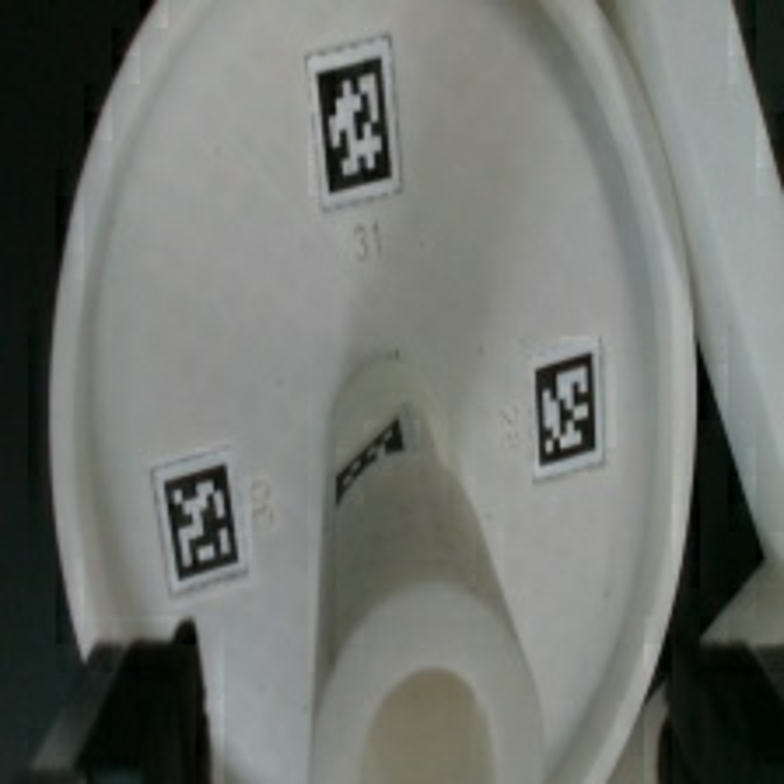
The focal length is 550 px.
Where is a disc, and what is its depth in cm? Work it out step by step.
Position in the image: (456, 246)
Edge pixels: (50, 392), (694, 392)
Size in pixels = 694 - 50 = 644 px
Actual size: about 19.5 cm
Distance = focal length * actual size / size in pixels = 550 * 19.5 / 644 = 16.7 cm
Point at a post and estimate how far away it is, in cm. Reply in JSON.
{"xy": [421, 666], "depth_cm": 9.2}
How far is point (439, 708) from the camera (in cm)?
10.2
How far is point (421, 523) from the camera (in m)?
0.104
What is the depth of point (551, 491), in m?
0.192
